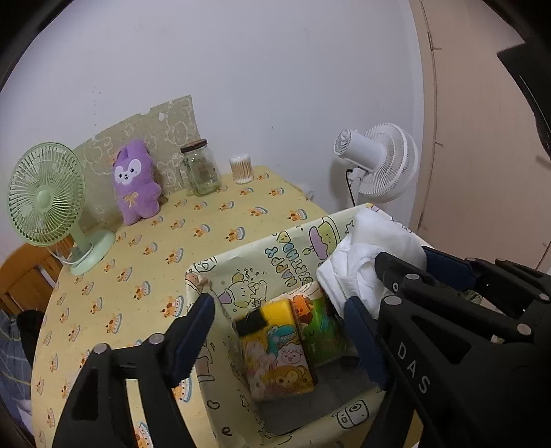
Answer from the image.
**Farther one, the point at (458, 218) or the point at (387, 184)?**
Probably the point at (458, 218).

**whether the point at (178, 111) is farther from the viewer than the point at (321, 305)
Return a boolean.**
True

**Who's closer to the camera, the yellow patterned tablecloth at pixel (207, 221) or the point at (220, 305)?**
The point at (220, 305) is in front.

**Depth check: is the point at (174, 150) in front of the open cartoon-printed yellow storage box at pixel (241, 272) from the camera's point of view? Return a boolean.**
False

